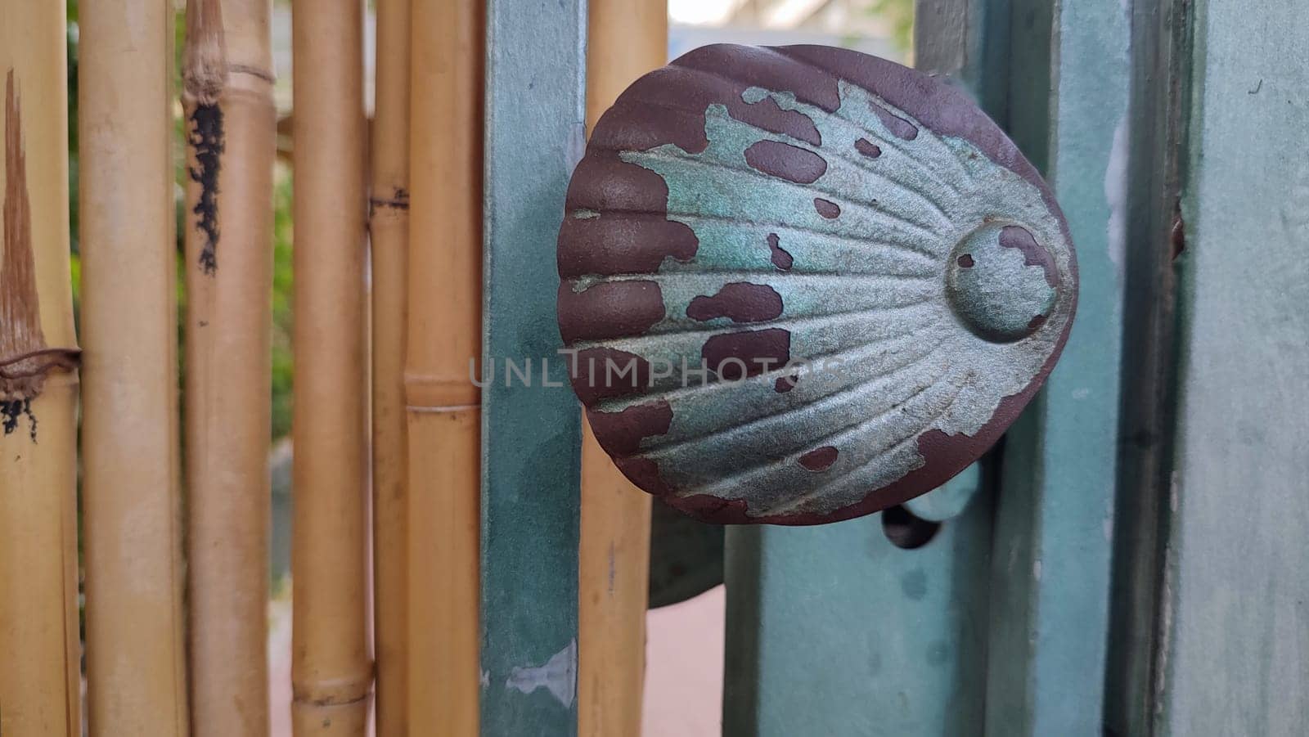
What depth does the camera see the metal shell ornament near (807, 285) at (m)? 0.134
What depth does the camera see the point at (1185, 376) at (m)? 0.166
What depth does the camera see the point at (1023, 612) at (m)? 0.176
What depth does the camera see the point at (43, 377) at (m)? 0.175
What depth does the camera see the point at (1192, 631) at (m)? 0.169
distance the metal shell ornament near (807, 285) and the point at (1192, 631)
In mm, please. 111
